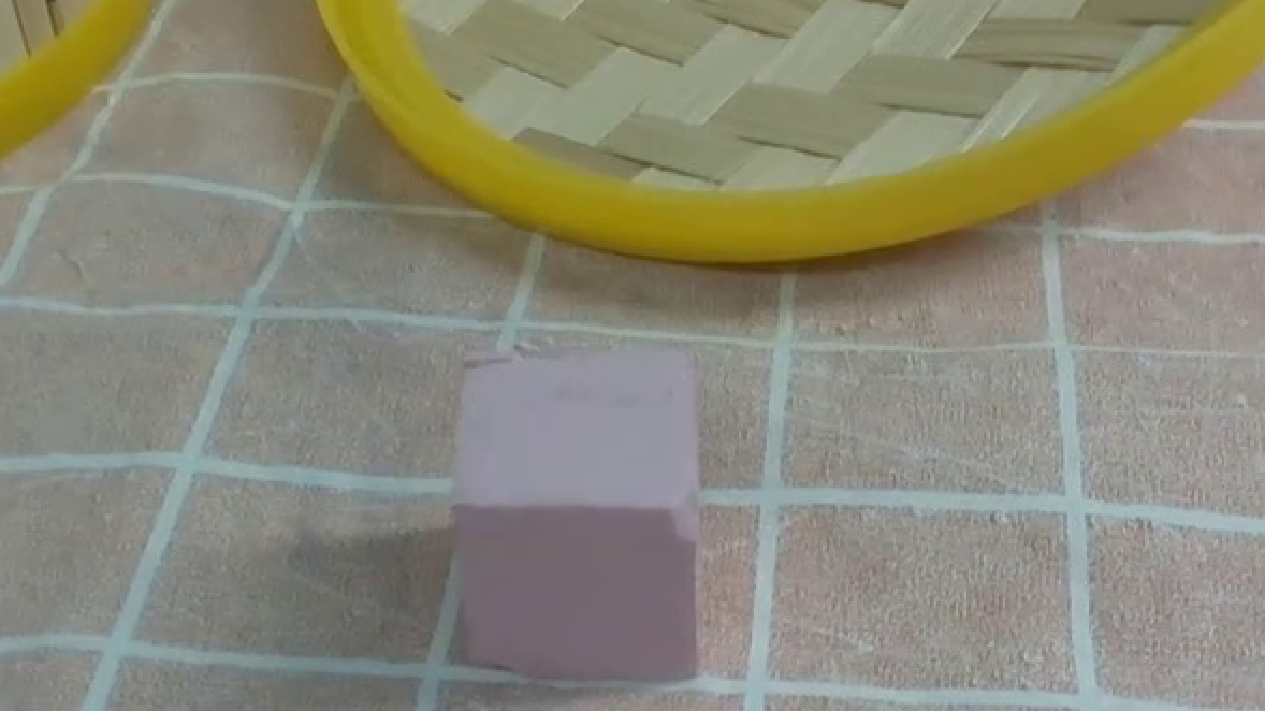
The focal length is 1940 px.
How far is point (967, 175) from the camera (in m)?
0.336
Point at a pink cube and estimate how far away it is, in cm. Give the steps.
Location: (583, 424)
Edges: (576, 355), (576, 679)
Size in pixels = 679 - 355 = 324 px
Physical size ≈ 4.8 cm
Depth = focal length × physical size / size in pixels = 1940 × 4.8 / 324 = 28.7 cm
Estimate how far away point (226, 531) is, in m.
0.314
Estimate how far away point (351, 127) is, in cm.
39.7
